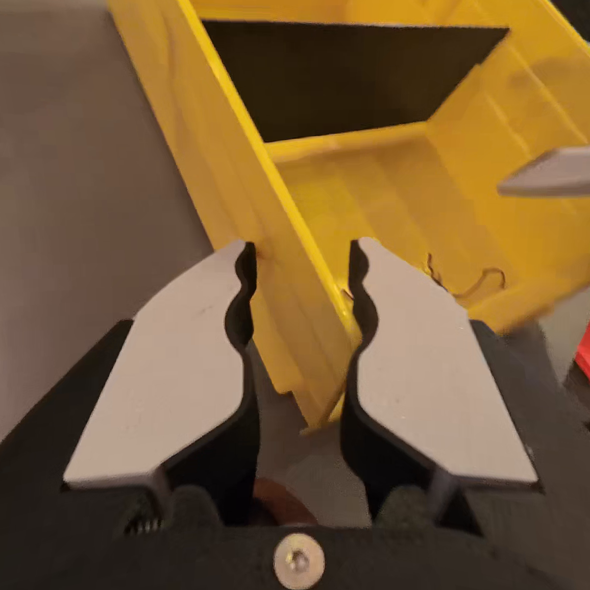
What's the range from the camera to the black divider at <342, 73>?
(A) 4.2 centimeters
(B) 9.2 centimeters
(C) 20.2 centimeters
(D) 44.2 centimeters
(C)
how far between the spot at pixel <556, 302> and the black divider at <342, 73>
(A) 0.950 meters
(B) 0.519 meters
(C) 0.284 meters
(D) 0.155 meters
(D)
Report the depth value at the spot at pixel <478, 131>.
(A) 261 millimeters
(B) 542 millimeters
(A)
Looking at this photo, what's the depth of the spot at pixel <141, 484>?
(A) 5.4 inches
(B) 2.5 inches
(B)
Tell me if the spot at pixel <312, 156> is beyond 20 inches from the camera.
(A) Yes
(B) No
(B)
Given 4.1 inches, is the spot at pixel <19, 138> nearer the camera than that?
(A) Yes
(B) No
(B)
